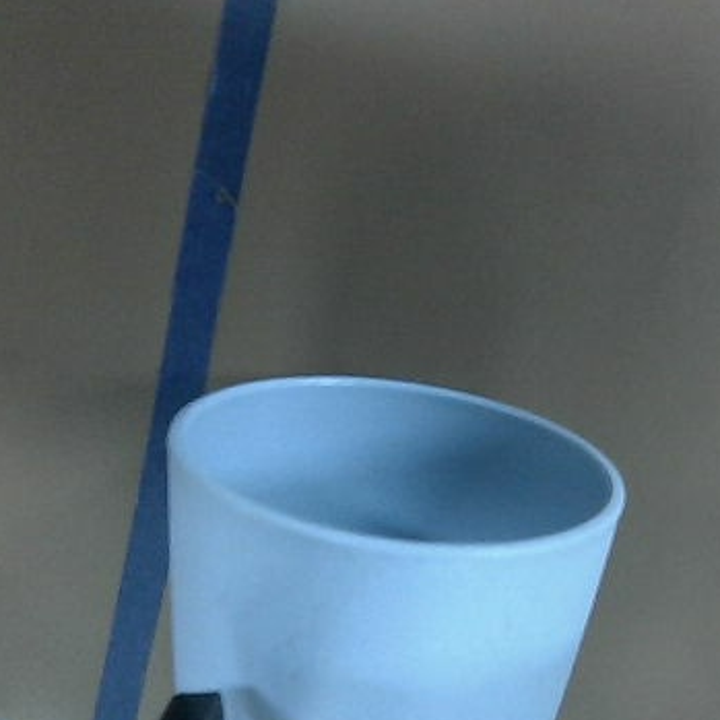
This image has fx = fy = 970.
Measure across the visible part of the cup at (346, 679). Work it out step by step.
Physical span ~ 6.7 cm
Edges: (178, 679), (566, 679)
Apparent span = 566 - 178 = 388 px
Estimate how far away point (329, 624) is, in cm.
14.1
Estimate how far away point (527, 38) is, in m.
0.19
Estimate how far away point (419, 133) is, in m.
0.19
